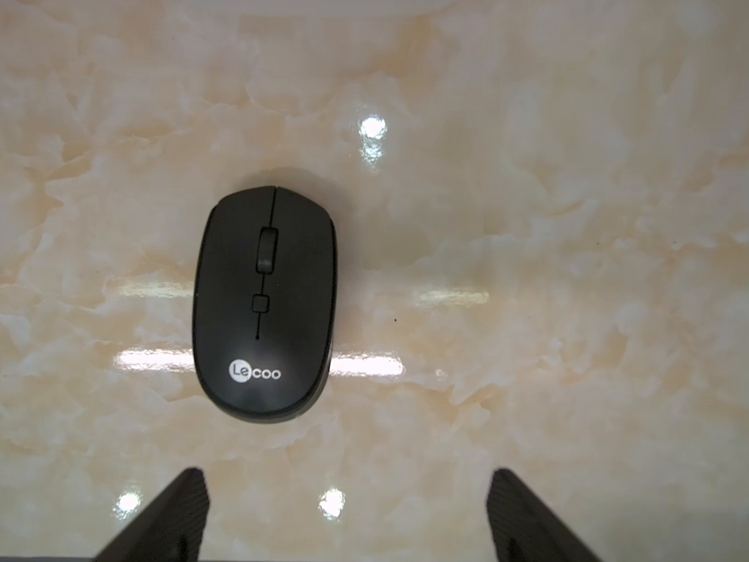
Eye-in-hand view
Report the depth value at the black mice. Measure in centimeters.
14.3 cm
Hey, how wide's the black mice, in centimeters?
5.7 cm
